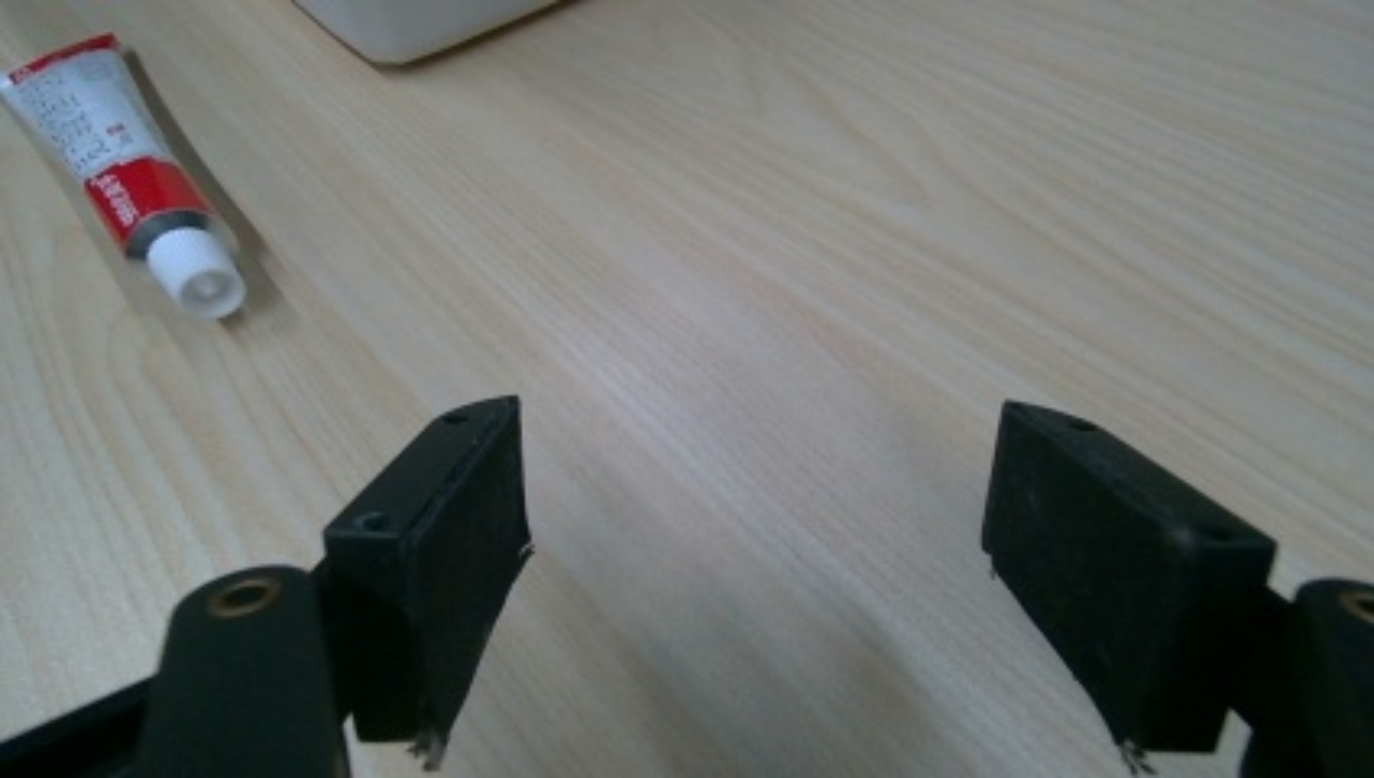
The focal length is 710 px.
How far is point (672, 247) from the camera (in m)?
0.176
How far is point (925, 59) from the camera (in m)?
0.223
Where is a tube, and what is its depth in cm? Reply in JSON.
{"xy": [79, 105], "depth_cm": 17.9}
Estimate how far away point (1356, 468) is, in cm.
14.4
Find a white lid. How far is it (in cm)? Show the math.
Position in the image: (192, 267)
Edges: (165, 235), (231, 310)
Span in pixels = √((231 - 165)² + (310 - 235)²) = 100 px
Actual span ≈ 2.0 cm
Depth = focal length · actual span / span in pixels = 710 · 2.0 / 100 = 14.2 cm
